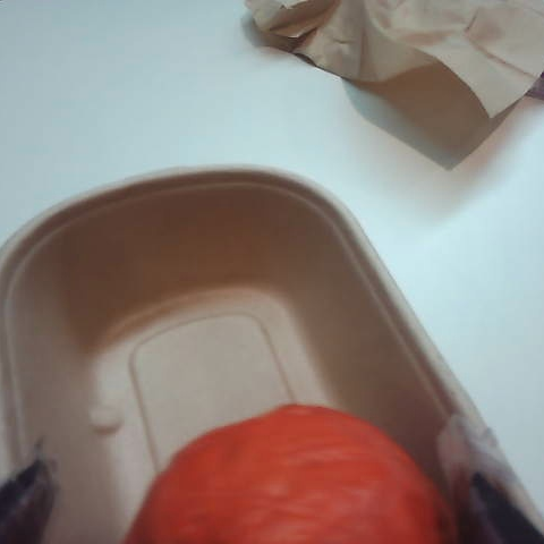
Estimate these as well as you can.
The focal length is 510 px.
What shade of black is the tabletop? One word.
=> White
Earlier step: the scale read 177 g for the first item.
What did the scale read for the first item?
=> The scale read 177 g.
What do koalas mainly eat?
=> Eucalyptus leaves
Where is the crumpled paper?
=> The crumpled paper is on the table, next to the tray.
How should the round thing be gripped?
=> Hold it gently from both sides so it isn't squashed or dropped.
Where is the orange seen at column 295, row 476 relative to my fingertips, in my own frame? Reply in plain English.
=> Travel 0.9 cm right, 0.3 cm up and 0.2 cm back.
